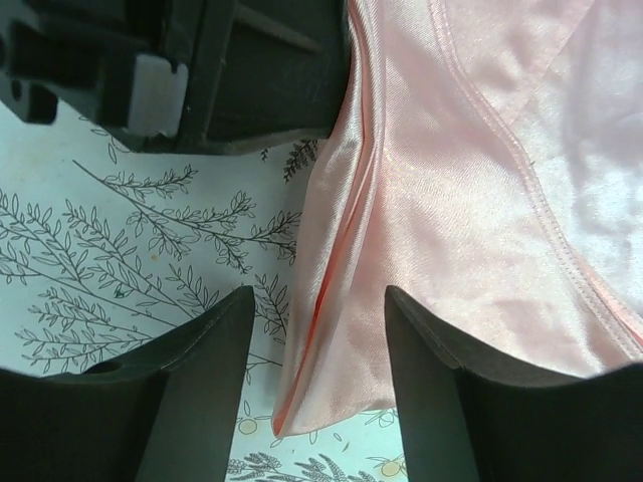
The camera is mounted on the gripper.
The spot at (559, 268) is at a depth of 19.9 centimetres.
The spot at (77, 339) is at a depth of 16.6 centimetres.
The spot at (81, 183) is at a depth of 14.8 centimetres.
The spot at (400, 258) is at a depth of 18.2 centimetres.
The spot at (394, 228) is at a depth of 17.6 centimetres.
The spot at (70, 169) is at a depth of 14.5 centimetres.
